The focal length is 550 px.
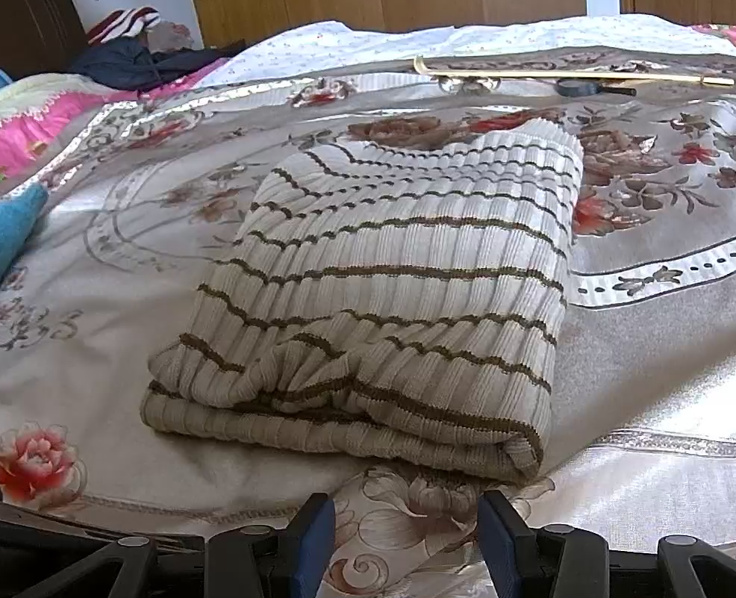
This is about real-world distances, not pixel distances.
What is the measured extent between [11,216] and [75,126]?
1.873 ft

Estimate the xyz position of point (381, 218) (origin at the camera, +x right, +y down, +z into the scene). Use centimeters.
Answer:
(0.6, -4.1, 28.2)

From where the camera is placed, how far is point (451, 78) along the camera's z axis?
75.6 cm

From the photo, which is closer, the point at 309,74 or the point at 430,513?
the point at 430,513

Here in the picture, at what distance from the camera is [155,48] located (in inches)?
66.20

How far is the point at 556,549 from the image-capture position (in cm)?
8.0

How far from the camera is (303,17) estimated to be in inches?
88.53

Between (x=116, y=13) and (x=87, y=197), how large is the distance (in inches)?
61.36

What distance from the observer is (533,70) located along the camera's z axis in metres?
0.791

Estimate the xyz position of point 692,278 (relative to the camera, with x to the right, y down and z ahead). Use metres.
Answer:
(0.187, -0.017, 0.286)

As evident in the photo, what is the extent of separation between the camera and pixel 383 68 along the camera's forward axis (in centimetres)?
85.3

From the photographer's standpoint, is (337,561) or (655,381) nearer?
(337,561)

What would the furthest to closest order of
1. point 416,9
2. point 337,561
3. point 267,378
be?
1. point 416,9
2. point 267,378
3. point 337,561

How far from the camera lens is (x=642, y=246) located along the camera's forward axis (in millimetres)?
325

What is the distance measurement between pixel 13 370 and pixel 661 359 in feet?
1.258

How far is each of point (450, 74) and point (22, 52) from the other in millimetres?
1162

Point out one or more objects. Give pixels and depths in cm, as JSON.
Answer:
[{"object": "thin wooden stick", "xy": [571, 72], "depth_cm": 72.0}, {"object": "pink quilt", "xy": [4, 147], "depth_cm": 83.1}]

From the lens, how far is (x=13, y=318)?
1.250 ft
